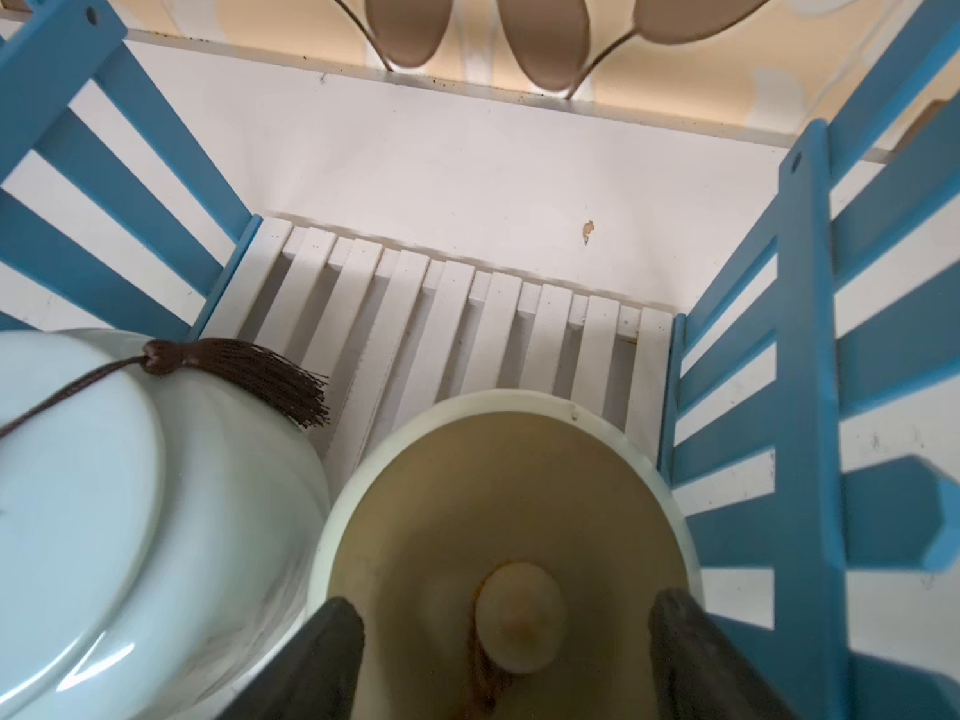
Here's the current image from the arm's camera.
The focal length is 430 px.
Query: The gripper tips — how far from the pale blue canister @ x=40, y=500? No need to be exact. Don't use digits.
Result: Twelve centimetres.
